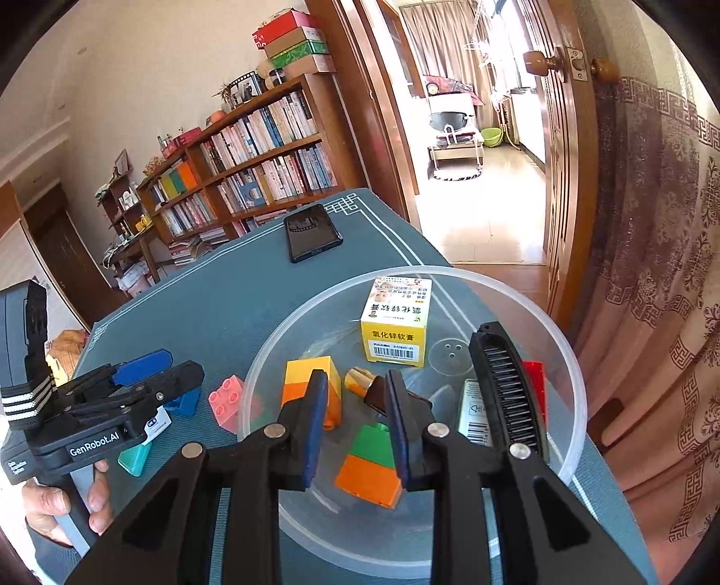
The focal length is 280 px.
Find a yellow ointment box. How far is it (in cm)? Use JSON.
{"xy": [396, 324], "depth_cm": 17.5}
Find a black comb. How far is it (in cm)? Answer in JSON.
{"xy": [504, 387], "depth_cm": 13.3}
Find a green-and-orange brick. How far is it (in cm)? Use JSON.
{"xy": [369, 468], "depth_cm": 12.4}
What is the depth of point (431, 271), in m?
0.222
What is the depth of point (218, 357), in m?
0.272
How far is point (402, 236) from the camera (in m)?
0.336
